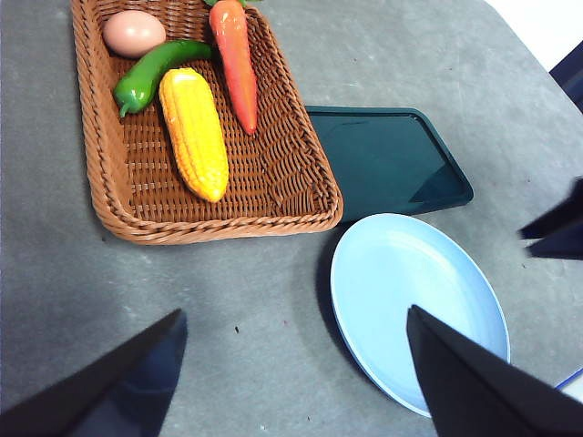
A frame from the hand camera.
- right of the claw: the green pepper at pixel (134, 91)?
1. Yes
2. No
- 2
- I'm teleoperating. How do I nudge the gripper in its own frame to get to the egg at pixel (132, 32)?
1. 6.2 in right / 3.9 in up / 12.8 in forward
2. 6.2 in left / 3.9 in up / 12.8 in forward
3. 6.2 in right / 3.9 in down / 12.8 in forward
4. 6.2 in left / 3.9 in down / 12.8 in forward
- 2
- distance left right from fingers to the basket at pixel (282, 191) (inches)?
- 0.6 in left.
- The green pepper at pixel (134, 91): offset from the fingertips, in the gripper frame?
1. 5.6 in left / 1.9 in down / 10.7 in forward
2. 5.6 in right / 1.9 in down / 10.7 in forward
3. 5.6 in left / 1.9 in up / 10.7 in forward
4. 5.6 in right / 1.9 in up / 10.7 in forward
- 3
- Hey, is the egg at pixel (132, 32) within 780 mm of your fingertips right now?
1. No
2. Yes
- 2
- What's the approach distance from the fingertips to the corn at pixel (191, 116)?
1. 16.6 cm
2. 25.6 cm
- 2
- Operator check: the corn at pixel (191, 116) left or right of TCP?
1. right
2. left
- 2
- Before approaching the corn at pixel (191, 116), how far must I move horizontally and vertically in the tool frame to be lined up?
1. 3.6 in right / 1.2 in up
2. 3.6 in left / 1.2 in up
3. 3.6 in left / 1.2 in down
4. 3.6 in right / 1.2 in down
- 2
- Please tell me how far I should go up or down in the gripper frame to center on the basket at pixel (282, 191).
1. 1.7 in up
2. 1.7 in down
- 2
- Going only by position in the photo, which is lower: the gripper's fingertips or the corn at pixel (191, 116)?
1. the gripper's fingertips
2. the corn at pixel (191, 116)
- 1
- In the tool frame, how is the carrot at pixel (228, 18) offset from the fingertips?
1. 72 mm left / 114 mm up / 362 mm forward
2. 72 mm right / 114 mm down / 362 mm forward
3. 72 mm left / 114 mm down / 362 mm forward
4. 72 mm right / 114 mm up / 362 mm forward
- 1
